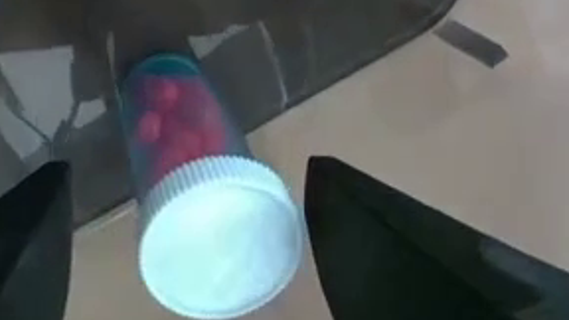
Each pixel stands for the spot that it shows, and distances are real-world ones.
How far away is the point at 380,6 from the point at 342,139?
3.5 centimetres

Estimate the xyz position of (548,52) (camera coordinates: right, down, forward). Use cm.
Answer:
(6.7, -2.9, 18.4)

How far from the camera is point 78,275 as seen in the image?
0.554ft

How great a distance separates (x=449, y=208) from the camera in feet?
0.646

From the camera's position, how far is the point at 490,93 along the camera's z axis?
0.184 meters

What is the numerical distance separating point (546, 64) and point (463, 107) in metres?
0.024

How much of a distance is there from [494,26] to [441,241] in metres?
0.108

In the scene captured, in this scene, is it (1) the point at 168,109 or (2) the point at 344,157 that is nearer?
(1) the point at 168,109

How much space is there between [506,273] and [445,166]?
0.385ft

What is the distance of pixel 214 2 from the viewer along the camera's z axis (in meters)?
0.151

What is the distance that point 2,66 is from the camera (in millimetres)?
142

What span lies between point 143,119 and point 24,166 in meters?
0.053

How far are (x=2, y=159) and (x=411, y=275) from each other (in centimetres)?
11.0

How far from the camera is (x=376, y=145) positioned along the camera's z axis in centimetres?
18.0

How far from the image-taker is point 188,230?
93 millimetres

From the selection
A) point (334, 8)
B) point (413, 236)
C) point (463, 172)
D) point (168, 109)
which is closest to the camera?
point (413, 236)

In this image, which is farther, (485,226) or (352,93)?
(485,226)

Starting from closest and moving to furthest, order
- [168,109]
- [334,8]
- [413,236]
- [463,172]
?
[413,236], [168,109], [334,8], [463,172]

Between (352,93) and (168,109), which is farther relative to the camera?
(352,93)

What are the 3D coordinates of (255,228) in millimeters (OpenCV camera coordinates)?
(-5, 10, 96)

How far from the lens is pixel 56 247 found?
87 millimetres

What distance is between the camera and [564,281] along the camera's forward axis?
2.94 inches

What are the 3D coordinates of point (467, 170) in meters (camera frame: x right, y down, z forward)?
(0.048, 0.002, 0.193)
